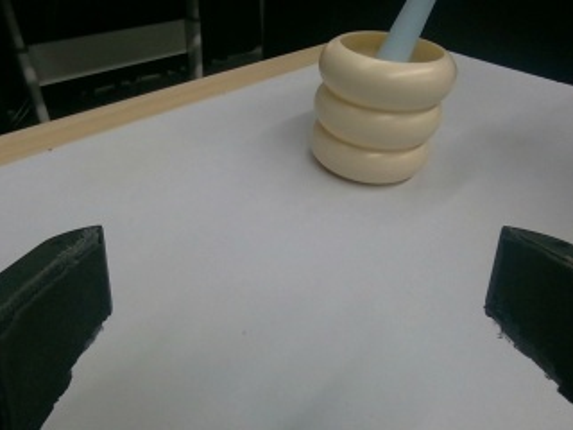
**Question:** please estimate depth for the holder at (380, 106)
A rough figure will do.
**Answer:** about 28 centimeters

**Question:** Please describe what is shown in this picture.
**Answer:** The picture shows a cream-coloured, ringed holder with a pale blue stick-like item in it, standing on a white surface between two dark gripper jaws.

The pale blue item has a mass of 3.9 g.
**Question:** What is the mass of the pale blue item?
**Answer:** The mass of the pale blue item is 3.9 g.

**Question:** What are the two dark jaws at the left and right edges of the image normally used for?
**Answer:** They are normally used for grasping and holding objects.

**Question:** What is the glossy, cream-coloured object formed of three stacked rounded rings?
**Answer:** It is an open-topped, cup-like holder.

